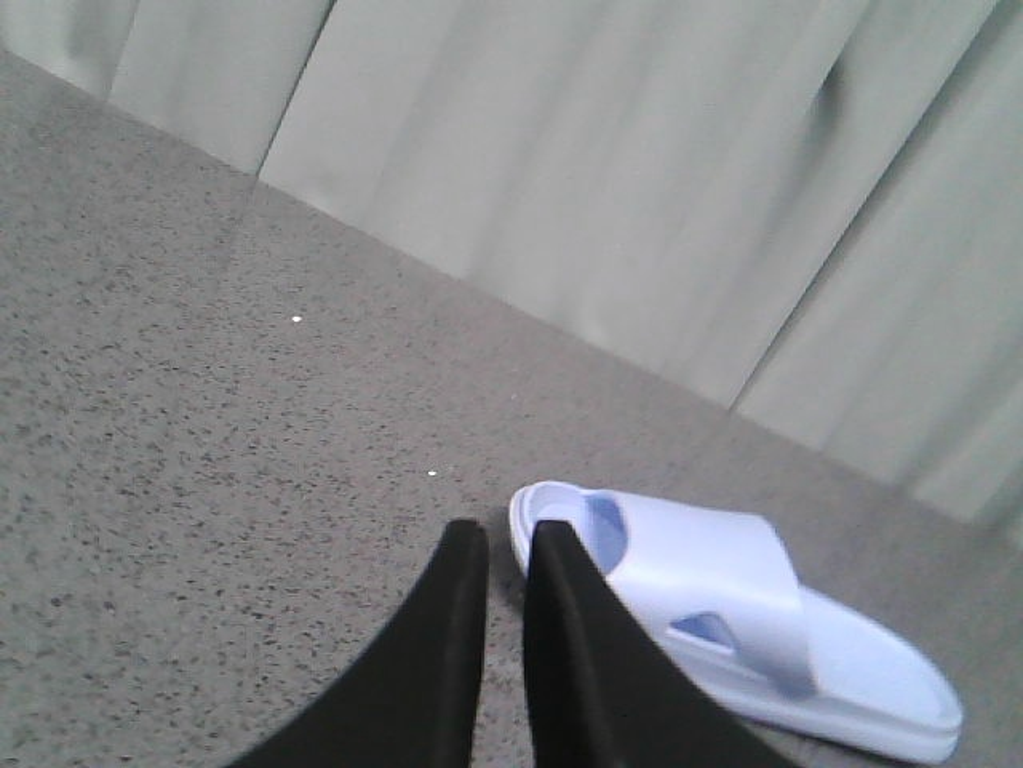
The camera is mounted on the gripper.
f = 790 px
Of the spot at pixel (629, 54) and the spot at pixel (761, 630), the spot at pixel (629, 54) is higher.
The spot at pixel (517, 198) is 8cm above the floor.
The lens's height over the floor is 21cm.
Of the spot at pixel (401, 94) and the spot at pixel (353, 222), the spot at pixel (401, 94) is higher.
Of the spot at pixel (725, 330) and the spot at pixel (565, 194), the spot at pixel (725, 330) is lower.
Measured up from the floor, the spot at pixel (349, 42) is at 12cm.
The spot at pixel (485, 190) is 7cm above the floor.
